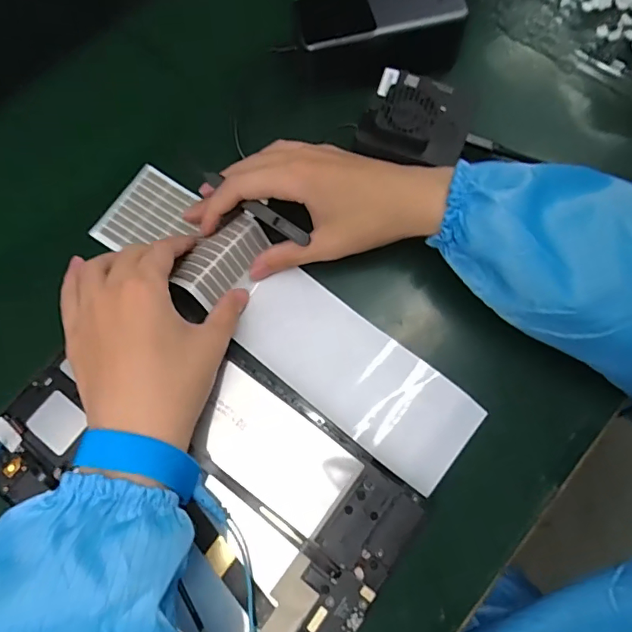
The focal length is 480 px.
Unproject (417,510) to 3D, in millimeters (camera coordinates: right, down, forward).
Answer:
(58, 111, 275)

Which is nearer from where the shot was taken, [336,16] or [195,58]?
[336,16]

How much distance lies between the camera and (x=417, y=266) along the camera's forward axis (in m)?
0.331

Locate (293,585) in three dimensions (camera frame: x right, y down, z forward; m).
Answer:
(-0.012, 0.149, 0.266)

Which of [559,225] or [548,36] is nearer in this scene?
[559,225]

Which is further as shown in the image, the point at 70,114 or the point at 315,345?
the point at 70,114

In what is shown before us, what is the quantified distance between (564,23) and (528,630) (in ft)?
1.481

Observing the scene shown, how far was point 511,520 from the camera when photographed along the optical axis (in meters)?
0.292

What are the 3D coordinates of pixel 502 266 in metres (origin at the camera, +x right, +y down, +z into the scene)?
(0.112, -0.030, 0.290)

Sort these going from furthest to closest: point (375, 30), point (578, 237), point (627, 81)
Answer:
point (627, 81), point (375, 30), point (578, 237)

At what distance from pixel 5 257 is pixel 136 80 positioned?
19.0cm

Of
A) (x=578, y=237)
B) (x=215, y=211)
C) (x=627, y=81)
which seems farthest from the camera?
(x=627, y=81)

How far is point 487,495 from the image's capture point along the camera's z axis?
0.298m

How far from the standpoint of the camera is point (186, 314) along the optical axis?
0.319 metres

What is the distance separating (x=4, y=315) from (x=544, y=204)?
0.382 metres

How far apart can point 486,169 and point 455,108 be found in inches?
2.99

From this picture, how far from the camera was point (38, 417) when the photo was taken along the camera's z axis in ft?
0.972

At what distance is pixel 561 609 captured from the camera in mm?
243

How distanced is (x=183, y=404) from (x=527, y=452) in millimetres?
215

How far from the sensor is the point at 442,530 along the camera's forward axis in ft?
0.982

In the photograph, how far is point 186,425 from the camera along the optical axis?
261 millimetres

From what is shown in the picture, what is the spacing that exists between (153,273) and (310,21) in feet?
0.745

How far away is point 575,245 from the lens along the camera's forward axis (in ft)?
0.914
